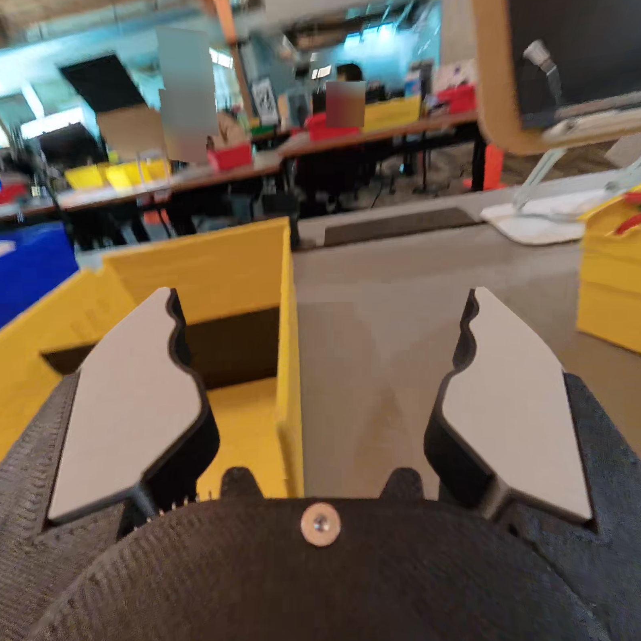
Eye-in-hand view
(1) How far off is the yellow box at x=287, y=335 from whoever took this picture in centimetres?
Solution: around 17.4 centimetres
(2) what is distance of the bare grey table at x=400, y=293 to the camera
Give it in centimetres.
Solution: around 38.0 centimetres
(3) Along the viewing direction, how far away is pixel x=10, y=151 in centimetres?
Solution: around 252.7 centimetres
